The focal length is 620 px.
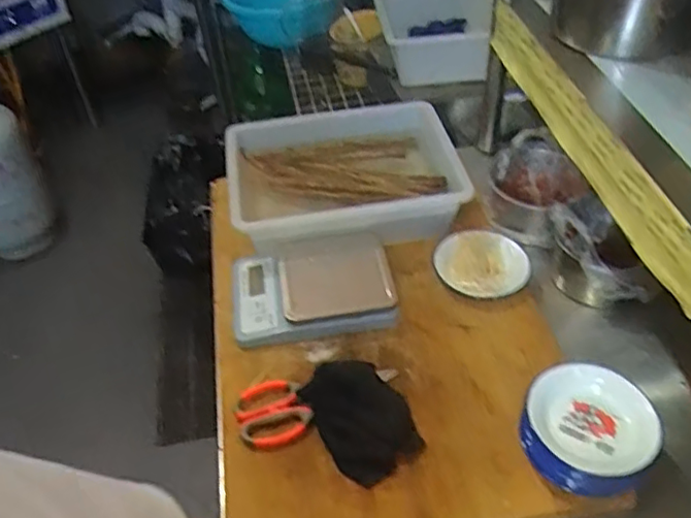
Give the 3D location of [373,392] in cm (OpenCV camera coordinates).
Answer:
(3.2, 15.3, 71.0)

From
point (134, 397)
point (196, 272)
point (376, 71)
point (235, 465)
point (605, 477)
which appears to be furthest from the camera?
point (134, 397)

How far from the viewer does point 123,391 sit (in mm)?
1814

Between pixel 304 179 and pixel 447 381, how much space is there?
0.414 m

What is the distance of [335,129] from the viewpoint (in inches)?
42.54

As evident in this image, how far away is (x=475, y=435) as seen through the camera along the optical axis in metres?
0.742

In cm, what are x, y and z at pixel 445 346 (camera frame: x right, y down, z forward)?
(13.2, 11.6, 82.3)

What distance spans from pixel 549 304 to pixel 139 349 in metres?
1.286

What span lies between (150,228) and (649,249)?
1.234 metres

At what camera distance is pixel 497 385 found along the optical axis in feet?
2.544

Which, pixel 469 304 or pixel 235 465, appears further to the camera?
pixel 469 304

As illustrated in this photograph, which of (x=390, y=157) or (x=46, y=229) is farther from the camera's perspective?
(x=46, y=229)

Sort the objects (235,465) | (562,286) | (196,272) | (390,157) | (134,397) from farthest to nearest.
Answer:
(134,397) > (196,272) > (390,157) > (562,286) > (235,465)

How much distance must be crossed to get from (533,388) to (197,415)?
3.922 feet

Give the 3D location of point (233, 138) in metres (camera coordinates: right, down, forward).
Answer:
(-0.187, -0.201, 1.036)

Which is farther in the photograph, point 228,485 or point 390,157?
point 390,157

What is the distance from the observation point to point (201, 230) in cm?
150.8

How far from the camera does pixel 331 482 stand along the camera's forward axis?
67.8 cm

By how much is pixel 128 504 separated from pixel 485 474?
0.496 m

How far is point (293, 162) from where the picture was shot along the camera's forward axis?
106.1 cm

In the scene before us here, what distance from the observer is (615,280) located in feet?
2.761

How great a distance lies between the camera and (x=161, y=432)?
1.739 m

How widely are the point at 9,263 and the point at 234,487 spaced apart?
1.629 m
